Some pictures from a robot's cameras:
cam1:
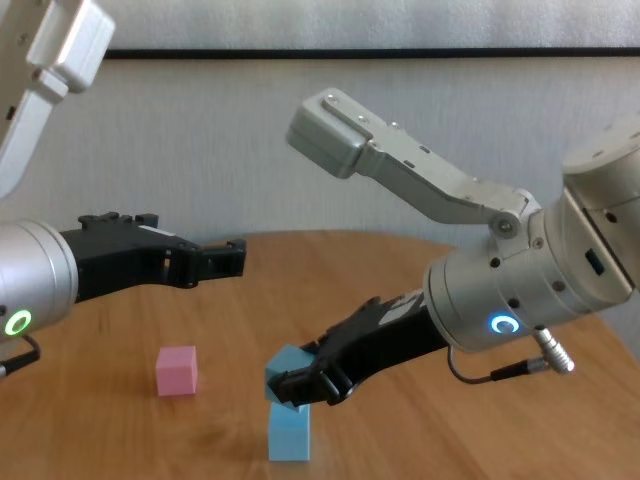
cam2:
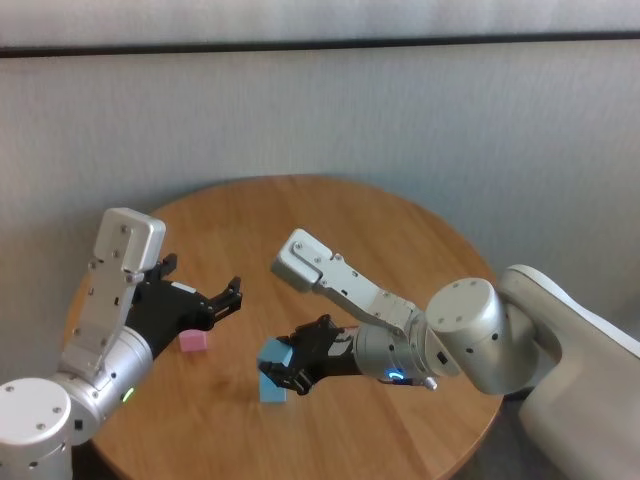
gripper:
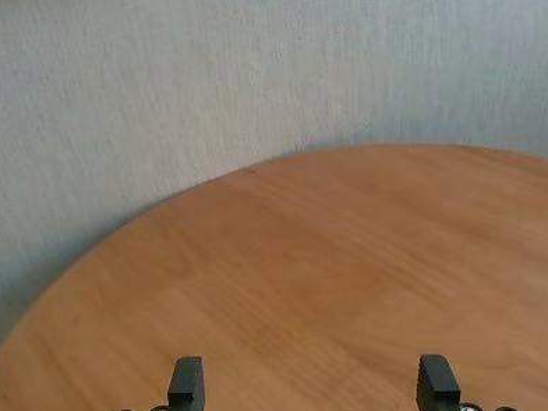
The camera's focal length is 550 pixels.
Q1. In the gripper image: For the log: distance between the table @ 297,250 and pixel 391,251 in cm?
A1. About 7.9 cm apart.

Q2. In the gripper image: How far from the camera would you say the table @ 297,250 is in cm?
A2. Roughly 47.0 cm.

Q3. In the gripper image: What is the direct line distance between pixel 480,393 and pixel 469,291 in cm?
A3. 9.0 cm or so.

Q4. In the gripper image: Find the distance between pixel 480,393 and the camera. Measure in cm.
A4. Somewhere near 33.2 cm.

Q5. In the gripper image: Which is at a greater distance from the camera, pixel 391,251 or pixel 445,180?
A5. I'd go with pixel 445,180.

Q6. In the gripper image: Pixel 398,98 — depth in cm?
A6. It's 64.3 cm away.

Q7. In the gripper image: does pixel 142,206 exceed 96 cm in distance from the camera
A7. no

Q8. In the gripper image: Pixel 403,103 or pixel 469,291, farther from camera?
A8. Pixel 403,103 is more distant.

